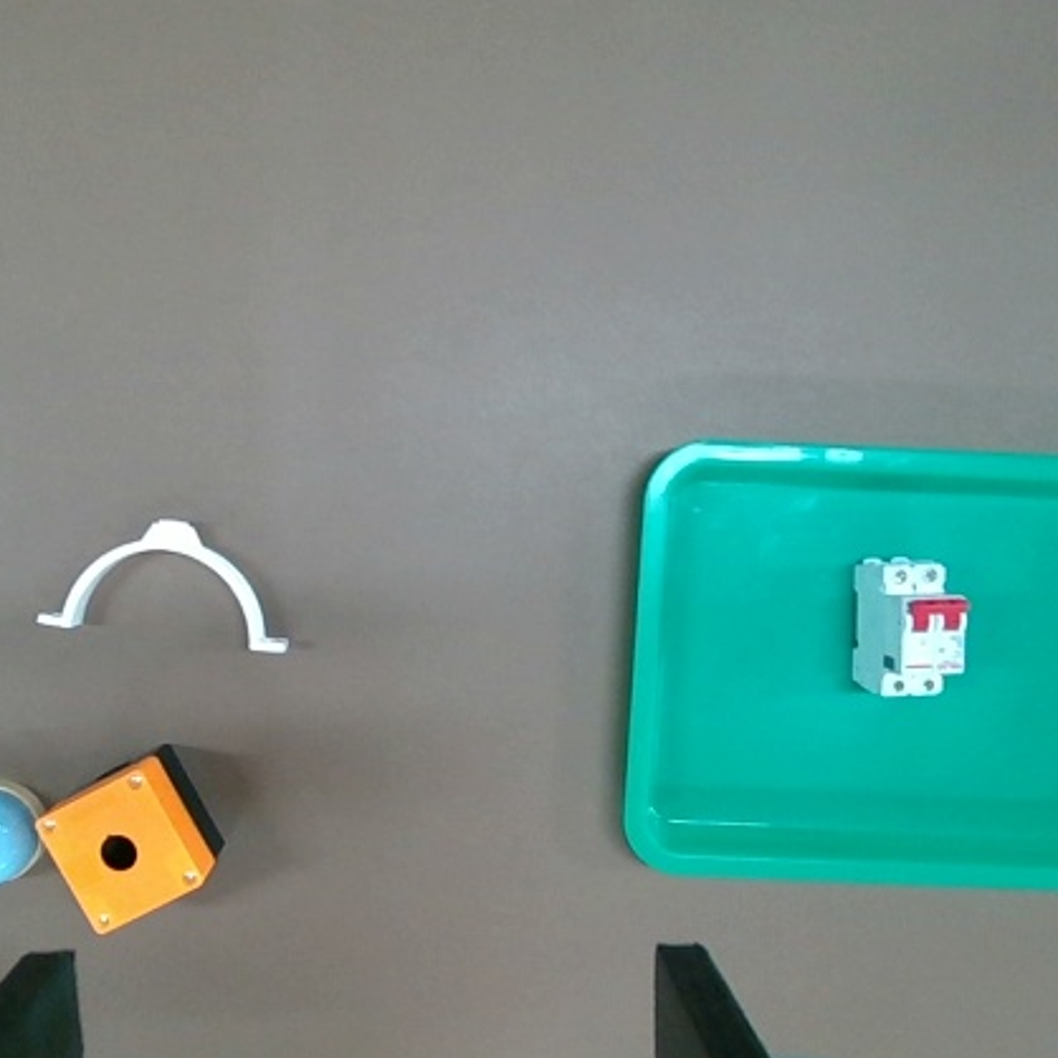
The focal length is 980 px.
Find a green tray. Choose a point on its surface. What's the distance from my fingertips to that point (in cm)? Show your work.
Where the fingertips would meet: at (366, 965), depth ≈ 16.4 cm
Green tray: at (770, 770), depth ≈ 62.1 cm
Ahead = object depth - fingertip depth = 62.1 - 16.4 = 45.7 cm
Right of the fingertips ≈ 22.7 cm
Down from the fingertips ≈ 4.3 cm
Straight-line distance = sqrt(ahead^2 + right^2 + down^2) = sqrt(45.7^2 + 22.7^2 + 4.3^2) = 51.2 cm
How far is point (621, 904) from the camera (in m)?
0.63
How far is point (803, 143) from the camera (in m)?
0.58
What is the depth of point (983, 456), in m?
0.57
